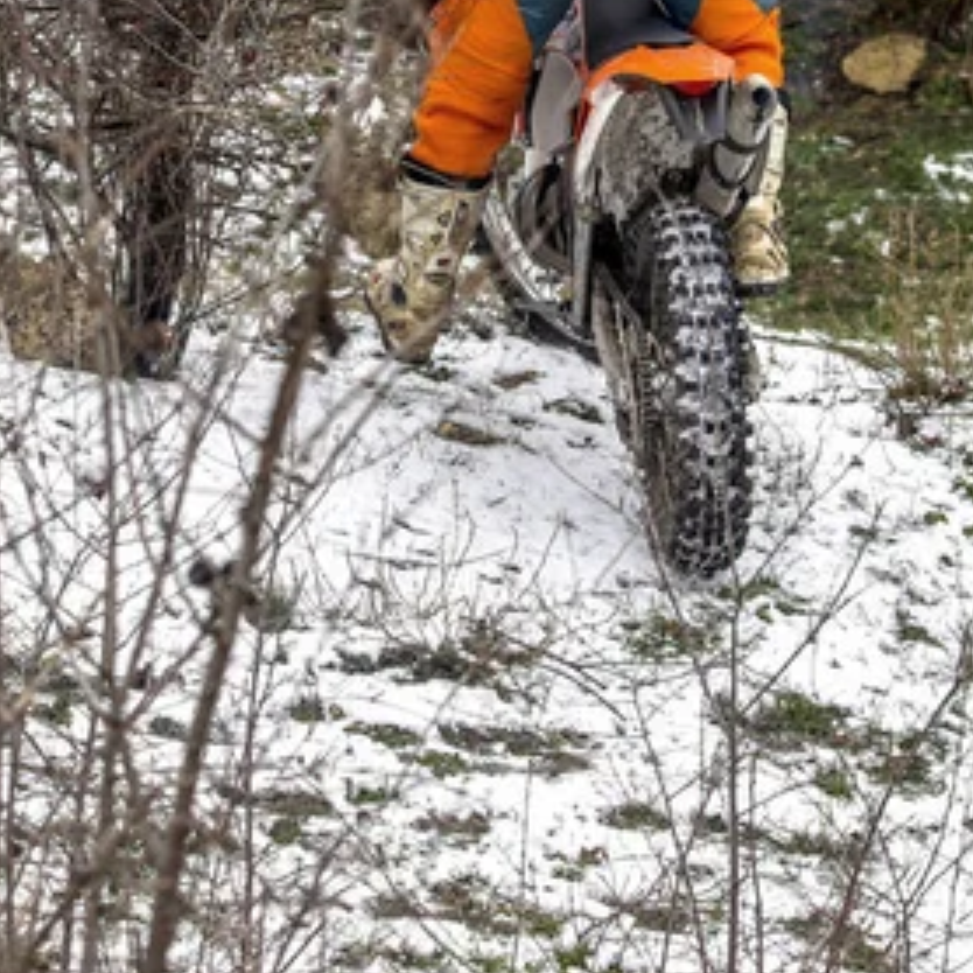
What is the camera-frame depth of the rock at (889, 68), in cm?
1464.1
